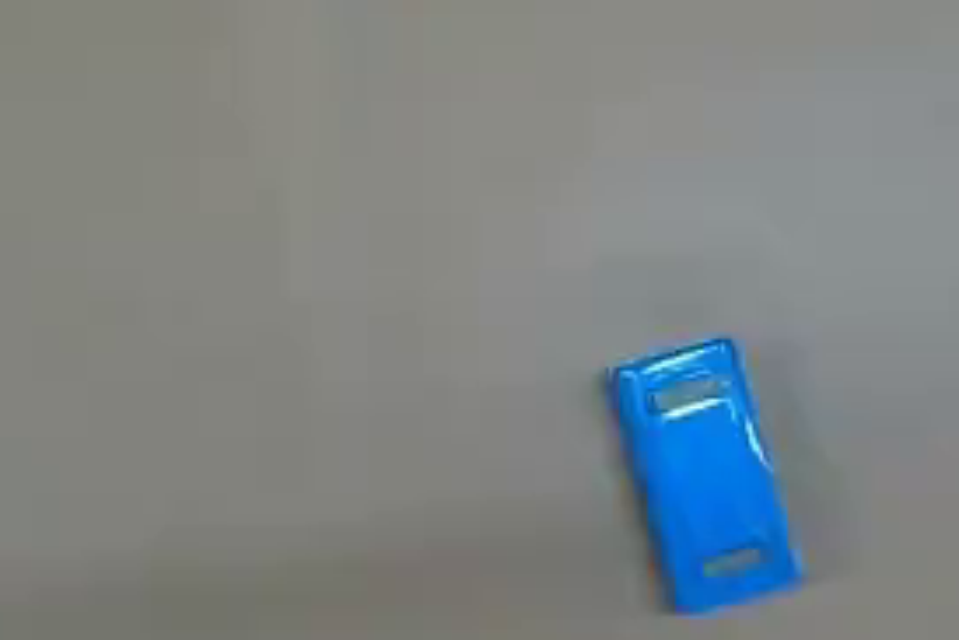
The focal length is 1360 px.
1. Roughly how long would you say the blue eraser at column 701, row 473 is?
10.7 cm
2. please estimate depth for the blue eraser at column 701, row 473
55.9 cm
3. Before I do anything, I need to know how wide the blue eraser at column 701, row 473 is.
5.8 cm
